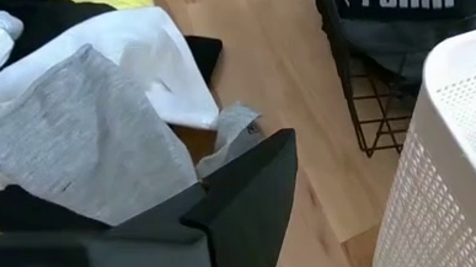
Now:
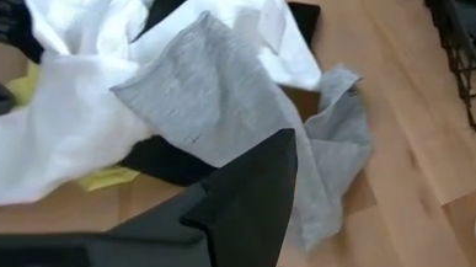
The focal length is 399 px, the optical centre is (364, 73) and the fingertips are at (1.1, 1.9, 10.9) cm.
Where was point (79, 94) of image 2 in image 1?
out of view
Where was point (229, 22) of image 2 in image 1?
[114, 57]
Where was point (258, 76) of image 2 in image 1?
[145, 116]
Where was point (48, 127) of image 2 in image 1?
out of view
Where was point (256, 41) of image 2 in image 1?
[146, 77]
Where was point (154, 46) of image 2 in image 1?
[17, 82]
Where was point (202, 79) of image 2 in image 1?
[77, 119]
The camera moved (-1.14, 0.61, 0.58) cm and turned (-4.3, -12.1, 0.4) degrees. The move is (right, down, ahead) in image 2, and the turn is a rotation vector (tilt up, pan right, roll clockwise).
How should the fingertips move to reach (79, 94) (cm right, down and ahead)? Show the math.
In image 1: out of view, so can't triangulate
Estimated depth ~ 25.4 cm
Right of the camera ~ -18.4 cm
Down from the camera ~ 1.3 cm
Offset = (right, down, depth) - fingertips = (-18.4, 1.3, 25.4) - (1.1, 1.9, 10.9) = (-19.5, -0.6, 14.5) cm
Between the fingers? no
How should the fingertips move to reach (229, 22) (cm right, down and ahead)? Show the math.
In image 1: (114, 57)
Lens distortion: small, but the shift is too small to rely on once the turn is undone
Estimated depth ~ 31.5 cm
Right of the camera = (x - centre x) * depth / focal length = (229 - 364) * 31.5 / 399 = -10.7 cm
Down from the camera = (y - centre y) * depth / focal length = (22 - 73) * 31.5 / 399 = -4.0 cm
Offset = (right, down, depth) - fingertips = (-10.7, -4.0, 31.5) - (1.1, 1.9, 10.9) = (-11.8, -5.9, 20.6) cm
Between the fingers? no
